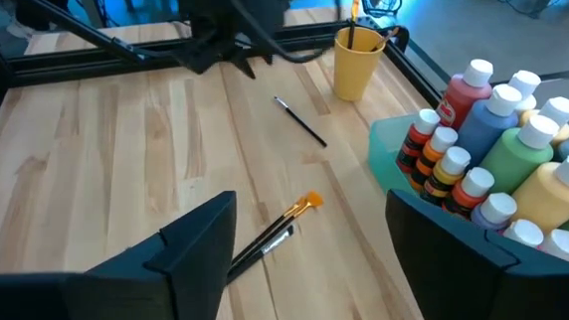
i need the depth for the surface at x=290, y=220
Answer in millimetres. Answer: 420 millimeters
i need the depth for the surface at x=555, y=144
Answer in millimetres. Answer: 337 millimeters
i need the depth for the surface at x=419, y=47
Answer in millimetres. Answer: 2299 millimeters
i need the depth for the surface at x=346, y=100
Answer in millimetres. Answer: 580 millimeters
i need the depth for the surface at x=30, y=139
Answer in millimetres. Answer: 497 millimeters
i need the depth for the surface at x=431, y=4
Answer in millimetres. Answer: 2780 millimeters
